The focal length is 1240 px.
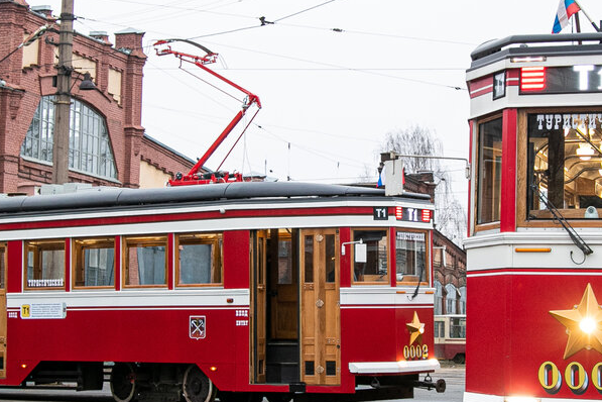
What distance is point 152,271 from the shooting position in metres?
17.8

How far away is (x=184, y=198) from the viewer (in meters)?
17.4

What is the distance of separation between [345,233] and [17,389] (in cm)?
949

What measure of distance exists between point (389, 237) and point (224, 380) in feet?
9.78

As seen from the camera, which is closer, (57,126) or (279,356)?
(279,356)

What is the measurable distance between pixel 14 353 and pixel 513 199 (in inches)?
467

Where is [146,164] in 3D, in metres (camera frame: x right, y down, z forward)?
(-5.30, -1.26, 42.52)

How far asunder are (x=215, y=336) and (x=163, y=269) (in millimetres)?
1328

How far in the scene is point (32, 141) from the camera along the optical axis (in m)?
36.9

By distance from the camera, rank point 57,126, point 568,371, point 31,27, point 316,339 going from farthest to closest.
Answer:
point 31,27
point 57,126
point 316,339
point 568,371

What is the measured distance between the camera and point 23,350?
741 inches

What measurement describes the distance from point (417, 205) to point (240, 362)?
3226 millimetres

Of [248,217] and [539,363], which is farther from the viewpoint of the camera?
[248,217]

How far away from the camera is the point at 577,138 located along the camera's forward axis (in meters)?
8.76

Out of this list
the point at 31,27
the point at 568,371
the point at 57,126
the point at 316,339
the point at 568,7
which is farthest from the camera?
the point at 31,27

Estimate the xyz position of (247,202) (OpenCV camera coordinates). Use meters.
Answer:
(-0.73, 0.02, 17.02)

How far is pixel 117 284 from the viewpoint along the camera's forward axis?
18047mm

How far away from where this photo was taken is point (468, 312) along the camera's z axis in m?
9.31

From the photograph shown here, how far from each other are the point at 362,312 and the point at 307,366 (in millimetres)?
1046

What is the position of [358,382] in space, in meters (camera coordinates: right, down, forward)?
(0.76, 2.41, 16.69)

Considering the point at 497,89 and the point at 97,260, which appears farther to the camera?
the point at 97,260

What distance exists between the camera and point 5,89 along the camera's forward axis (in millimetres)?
35159

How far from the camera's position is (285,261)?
17106mm
